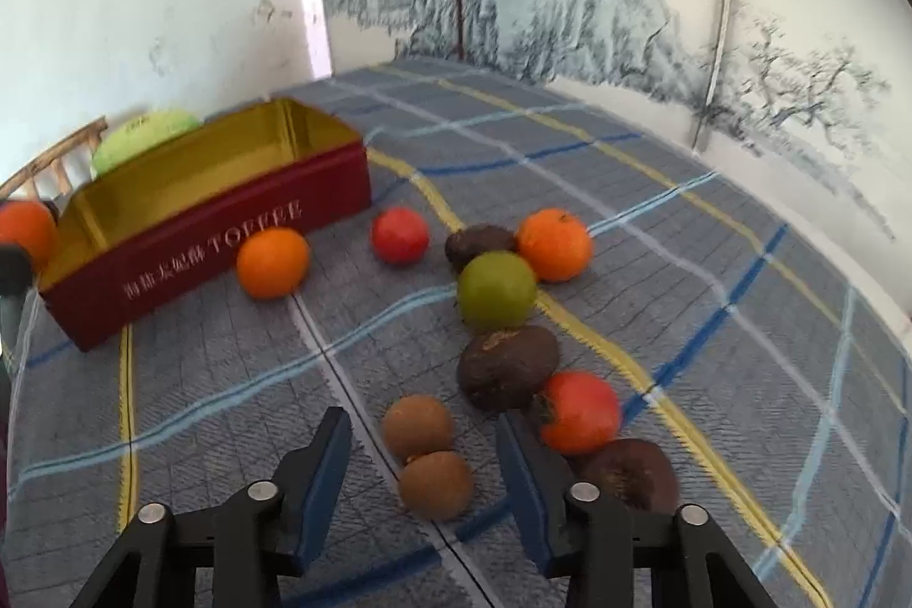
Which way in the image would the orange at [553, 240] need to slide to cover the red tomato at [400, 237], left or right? left
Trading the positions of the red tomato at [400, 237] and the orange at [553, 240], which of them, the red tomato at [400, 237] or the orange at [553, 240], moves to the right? the red tomato
